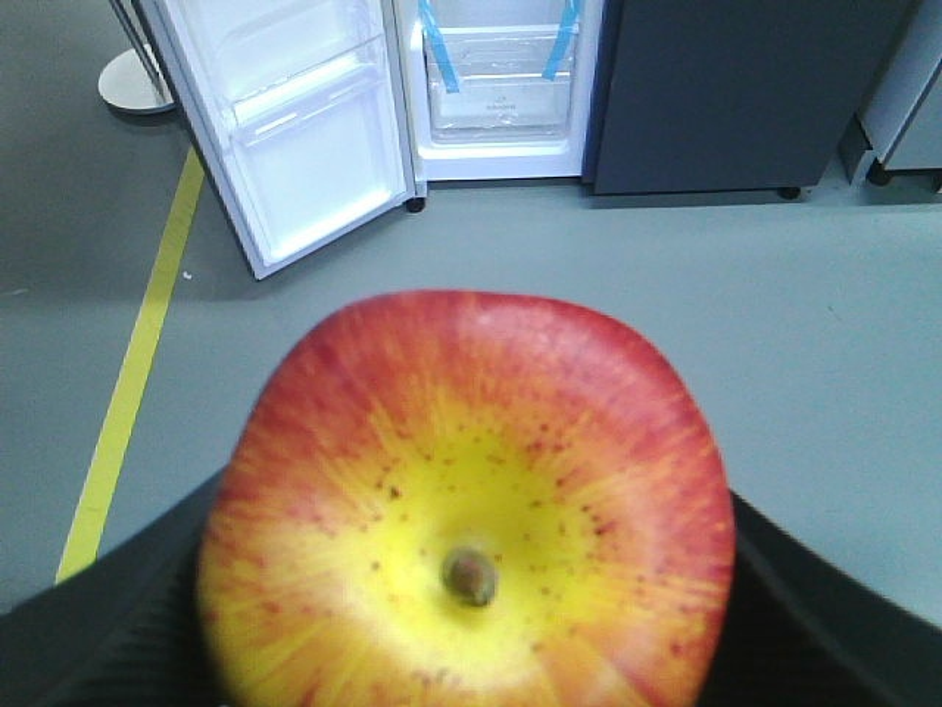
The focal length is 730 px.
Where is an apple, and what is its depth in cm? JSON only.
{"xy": [473, 508], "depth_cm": 8.7}
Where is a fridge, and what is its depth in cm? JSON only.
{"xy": [326, 109], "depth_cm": 123.9}
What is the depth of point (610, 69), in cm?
131.5
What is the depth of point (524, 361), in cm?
9.1
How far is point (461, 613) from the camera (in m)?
0.082
